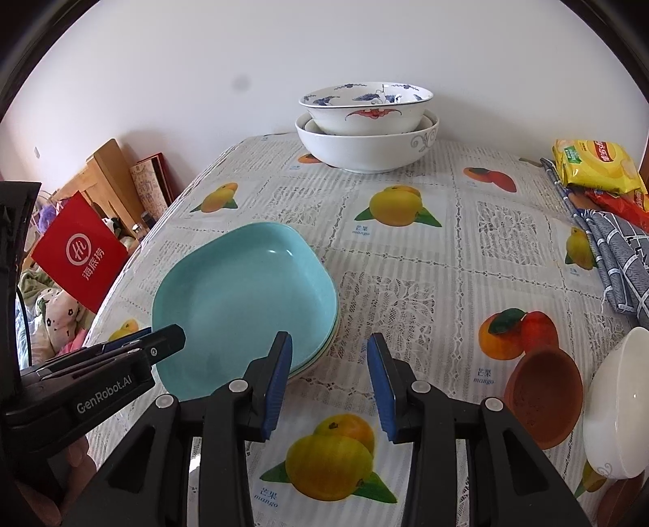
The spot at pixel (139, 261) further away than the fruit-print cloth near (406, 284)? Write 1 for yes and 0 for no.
1
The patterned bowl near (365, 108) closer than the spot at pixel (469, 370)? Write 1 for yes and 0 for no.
0
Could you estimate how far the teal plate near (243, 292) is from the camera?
20.5cm
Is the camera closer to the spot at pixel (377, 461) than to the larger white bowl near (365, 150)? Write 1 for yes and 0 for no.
1
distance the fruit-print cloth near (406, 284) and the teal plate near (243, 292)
13.6cm
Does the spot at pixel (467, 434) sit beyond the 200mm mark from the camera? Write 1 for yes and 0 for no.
0
